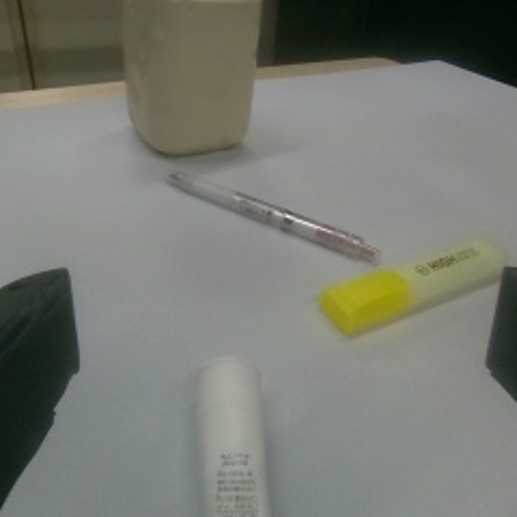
(1) As seen in the photo, which lies farther from the camera: the pen at [272, 216] or the yellow highlighter at [375, 298]?
Solution: The pen
(2) Hey, how wide's the yellow highlighter at [375, 298] (inches)?
Solution: 0.9 inches
(3) Not the pixel distance, the real one: how far is the white tube at [229, 406] from the pen at [272, 216] (inches)?
Solution: 5.9 inches
